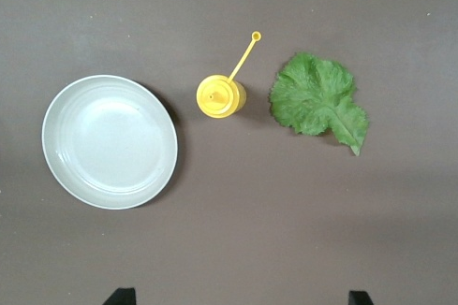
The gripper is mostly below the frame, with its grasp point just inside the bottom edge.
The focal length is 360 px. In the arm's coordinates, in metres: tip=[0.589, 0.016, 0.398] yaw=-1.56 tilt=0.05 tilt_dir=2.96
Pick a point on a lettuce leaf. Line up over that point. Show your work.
Lettuce leaf: at (314, 88)
Where the gripper would land: (261, 163)
Gap right in the image ~ 0.077 m
Gap up in the image ~ 0.111 m
Image right, in the arm's axes = (cos(yaw), sin(yaw)) = (cos(-1.56), sin(-1.56)) = (0.011, -1.000)
Image up, in the arm's axes = (-sin(yaw), cos(yaw)) = (1.000, 0.011)
Move = gap right * image right + gap up * image up = 0.077 * (0.011, -1.000) + 0.111 * (1.000, 0.011) = (0.112, -0.076) m
Target = tip + move = (0.589, 0.016) + (0.112, -0.076) = (0.701, -0.060) m
Distance to move = sqrt(0.112**2 + (-0.076)**2) = 0.135 m
Lined up already (within 0.02 m)? 0.135 >= 0.02, so no
